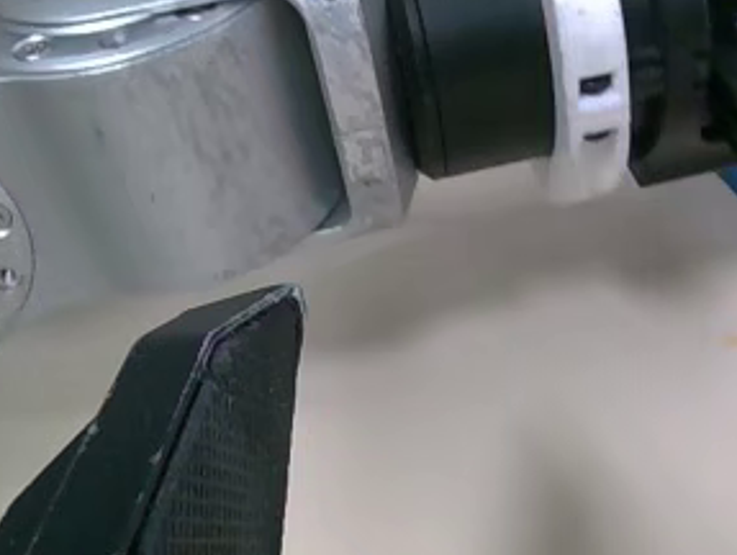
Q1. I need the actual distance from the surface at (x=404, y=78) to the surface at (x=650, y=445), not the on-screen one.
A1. about 0.091 m

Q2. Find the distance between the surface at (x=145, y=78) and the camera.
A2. about 0.135 m

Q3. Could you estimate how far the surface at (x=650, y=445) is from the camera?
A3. about 0.195 m

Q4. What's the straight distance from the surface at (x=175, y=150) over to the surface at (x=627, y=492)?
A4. about 0.105 m

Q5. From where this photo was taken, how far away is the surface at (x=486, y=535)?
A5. about 0.182 m

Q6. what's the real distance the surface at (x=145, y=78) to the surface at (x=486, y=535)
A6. about 0.100 m

